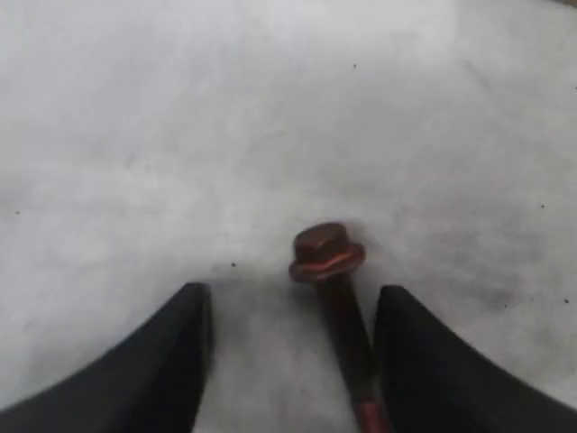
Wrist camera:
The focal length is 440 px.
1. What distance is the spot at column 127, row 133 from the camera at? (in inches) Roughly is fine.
4 inches
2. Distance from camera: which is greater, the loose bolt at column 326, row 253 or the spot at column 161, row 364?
the loose bolt at column 326, row 253
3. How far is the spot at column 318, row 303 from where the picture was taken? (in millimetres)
120 millimetres
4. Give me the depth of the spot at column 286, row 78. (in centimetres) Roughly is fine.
11 centimetres
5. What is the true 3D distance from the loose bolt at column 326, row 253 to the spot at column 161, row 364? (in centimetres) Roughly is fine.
5 centimetres
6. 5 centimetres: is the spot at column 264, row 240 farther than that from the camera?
yes
